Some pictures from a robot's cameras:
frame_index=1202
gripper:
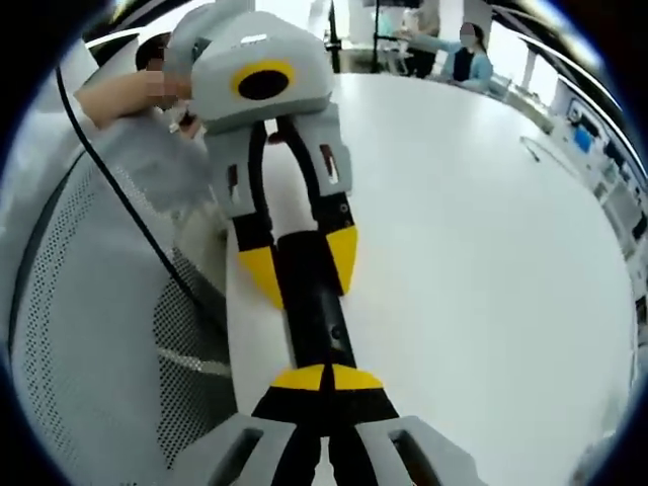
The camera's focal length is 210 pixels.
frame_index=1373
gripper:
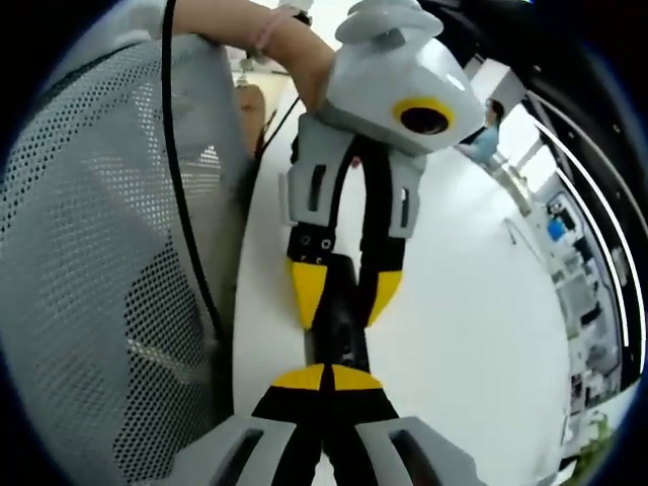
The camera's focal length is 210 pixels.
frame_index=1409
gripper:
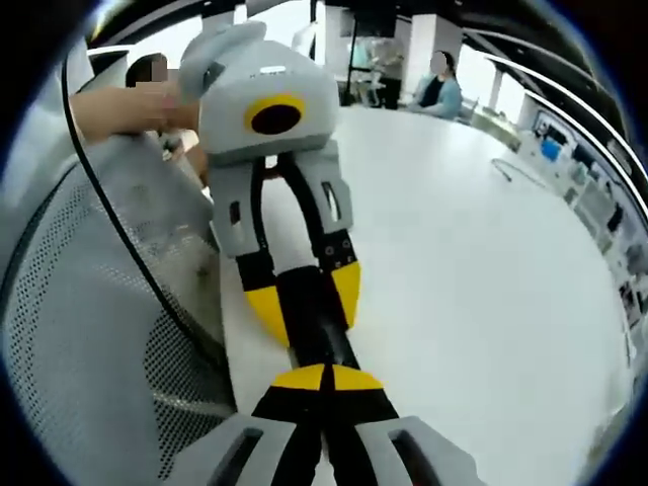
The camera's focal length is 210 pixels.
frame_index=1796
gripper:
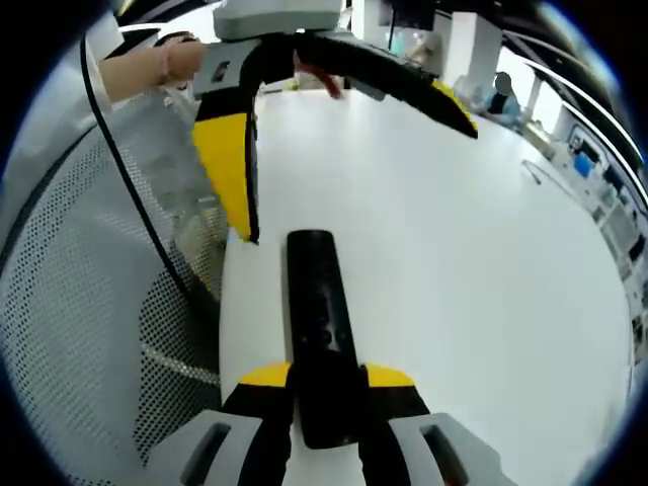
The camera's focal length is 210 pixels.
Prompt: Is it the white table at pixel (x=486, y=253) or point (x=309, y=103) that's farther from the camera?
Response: That's point (x=309, y=103).

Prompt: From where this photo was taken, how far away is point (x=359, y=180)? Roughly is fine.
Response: It's roughly 23 cm from the lens.

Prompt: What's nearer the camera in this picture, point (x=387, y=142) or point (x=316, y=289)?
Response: Point (x=316, y=289) is in front.

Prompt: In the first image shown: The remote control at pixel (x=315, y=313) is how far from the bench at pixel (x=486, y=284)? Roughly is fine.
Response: They're about 15 cm apart.

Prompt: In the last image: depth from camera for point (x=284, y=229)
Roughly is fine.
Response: That's 18 cm.

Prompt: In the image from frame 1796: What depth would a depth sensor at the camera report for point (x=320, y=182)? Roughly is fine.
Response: Somewhere near 22 cm.

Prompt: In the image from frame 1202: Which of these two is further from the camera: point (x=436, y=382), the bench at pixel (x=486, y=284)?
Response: The bench at pixel (x=486, y=284).

